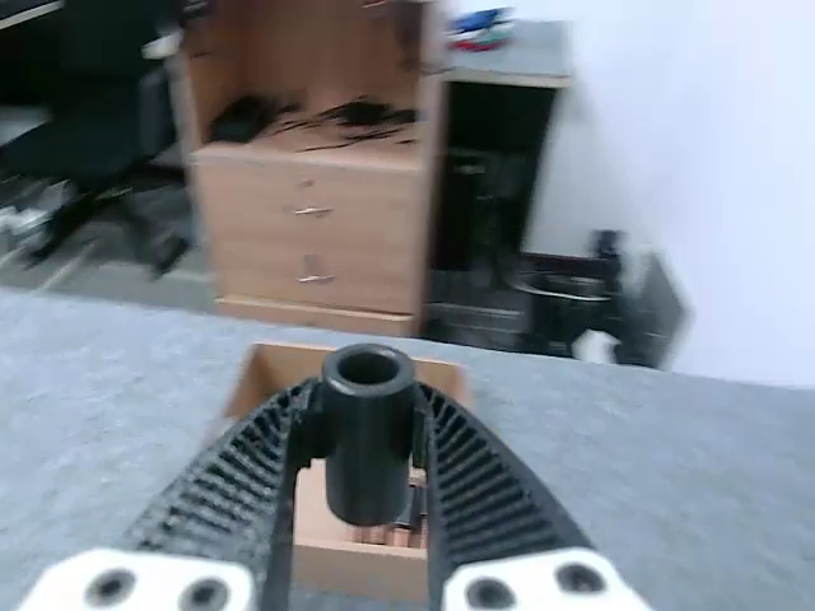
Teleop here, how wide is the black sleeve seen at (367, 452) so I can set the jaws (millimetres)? 18 mm
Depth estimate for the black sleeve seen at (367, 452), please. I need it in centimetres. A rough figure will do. 12 cm
